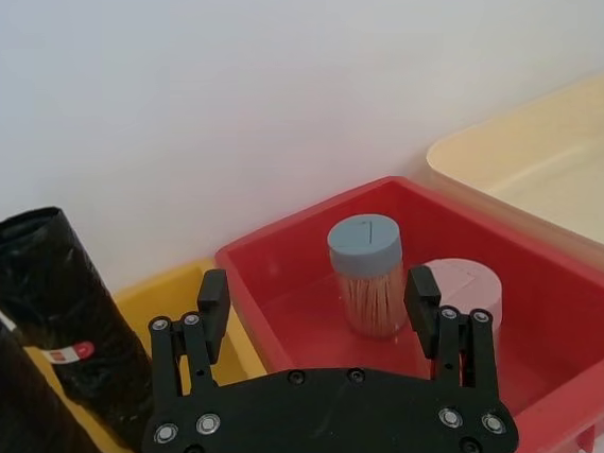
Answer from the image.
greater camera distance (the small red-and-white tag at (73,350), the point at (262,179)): the point at (262,179)
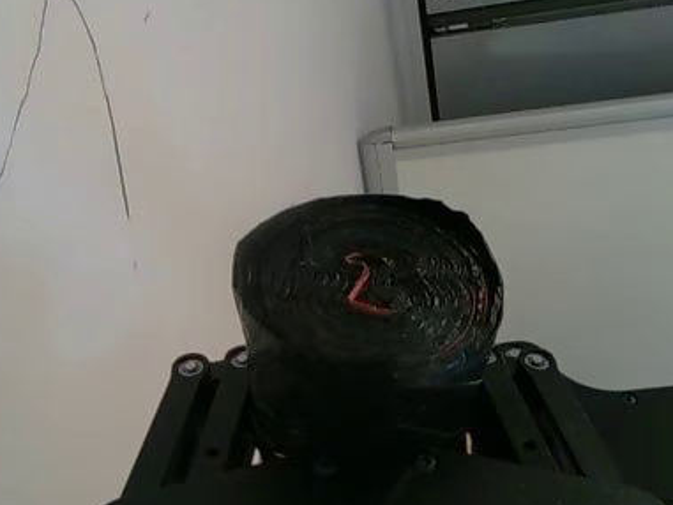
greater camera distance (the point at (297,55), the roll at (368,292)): the point at (297,55)
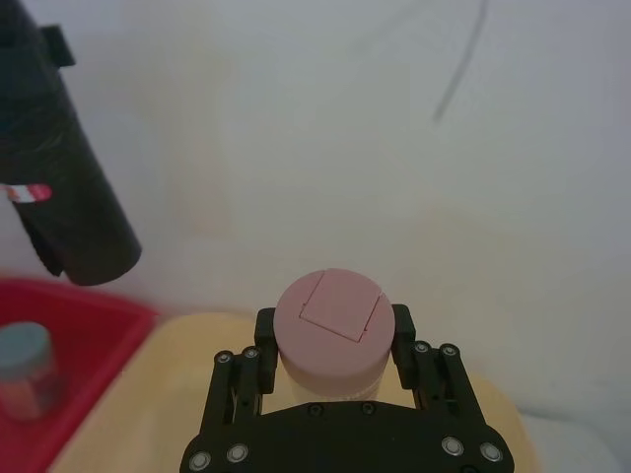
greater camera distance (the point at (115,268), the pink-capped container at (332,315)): the point at (115,268)
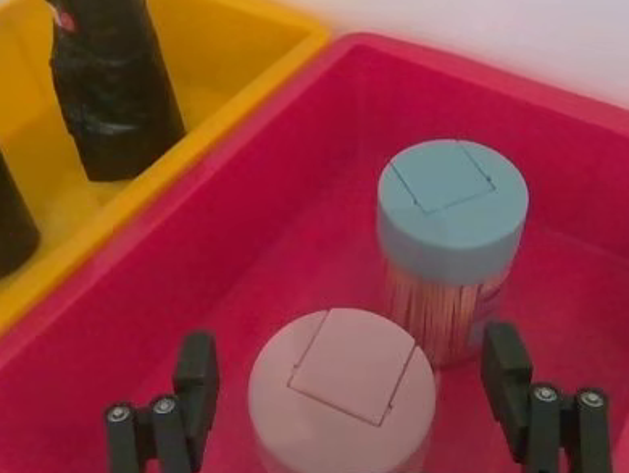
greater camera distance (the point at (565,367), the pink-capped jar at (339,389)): the point at (565,367)
